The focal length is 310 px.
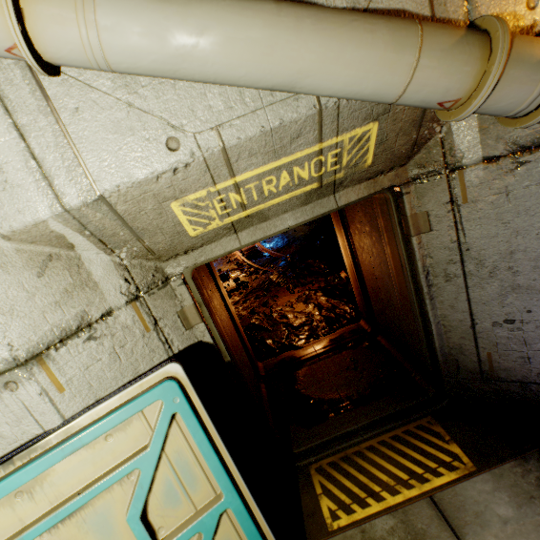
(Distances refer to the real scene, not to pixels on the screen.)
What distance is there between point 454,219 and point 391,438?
225 centimetres

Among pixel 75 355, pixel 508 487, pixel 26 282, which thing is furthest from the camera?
pixel 508 487

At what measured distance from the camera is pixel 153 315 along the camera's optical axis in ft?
7.76

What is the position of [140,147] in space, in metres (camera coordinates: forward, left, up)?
(1.69, 0.73, 0.69)

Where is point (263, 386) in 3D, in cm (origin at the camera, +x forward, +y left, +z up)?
(453, 10, -173)

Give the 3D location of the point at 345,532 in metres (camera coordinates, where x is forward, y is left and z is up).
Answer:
(2.63, -0.64, -2.24)

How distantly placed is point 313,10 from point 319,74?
0.25 metres

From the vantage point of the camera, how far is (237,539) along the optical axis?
6.76 ft

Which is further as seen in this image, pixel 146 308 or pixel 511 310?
pixel 511 310

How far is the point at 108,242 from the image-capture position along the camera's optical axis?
204 centimetres

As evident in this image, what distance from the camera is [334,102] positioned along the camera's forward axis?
1795mm

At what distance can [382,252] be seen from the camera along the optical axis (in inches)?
135

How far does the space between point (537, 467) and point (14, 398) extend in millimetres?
3966

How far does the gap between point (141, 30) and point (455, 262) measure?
2.75 m

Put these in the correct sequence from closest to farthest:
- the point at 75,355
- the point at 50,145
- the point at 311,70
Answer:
the point at 311,70 → the point at 50,145 → the point at 75,355

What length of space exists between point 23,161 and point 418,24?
6.95ft

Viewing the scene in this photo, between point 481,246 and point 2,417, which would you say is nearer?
point 2,417

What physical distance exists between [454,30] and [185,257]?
2.10 m

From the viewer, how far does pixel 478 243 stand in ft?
8.39

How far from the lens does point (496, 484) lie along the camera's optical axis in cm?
260

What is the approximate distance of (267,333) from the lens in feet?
18.6

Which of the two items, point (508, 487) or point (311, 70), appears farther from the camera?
point (508, 487)

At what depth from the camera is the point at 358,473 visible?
2991 mm
